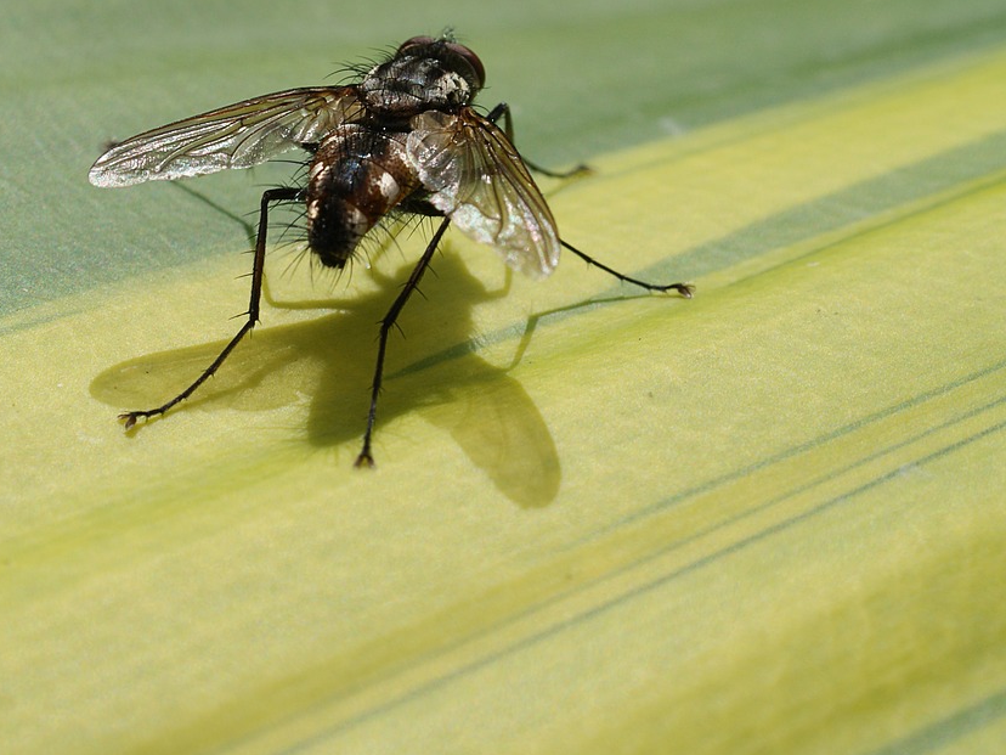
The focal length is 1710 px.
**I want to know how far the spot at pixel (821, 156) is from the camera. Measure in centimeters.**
5.0 cm.

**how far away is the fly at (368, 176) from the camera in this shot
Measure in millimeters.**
49 mm.

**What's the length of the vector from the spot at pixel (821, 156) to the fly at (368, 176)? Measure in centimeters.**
1.3 cm.

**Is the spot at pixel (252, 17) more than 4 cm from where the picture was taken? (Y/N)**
Y.

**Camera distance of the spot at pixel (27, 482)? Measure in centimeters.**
3.8 cm.

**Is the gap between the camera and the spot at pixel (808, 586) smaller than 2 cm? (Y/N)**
N.

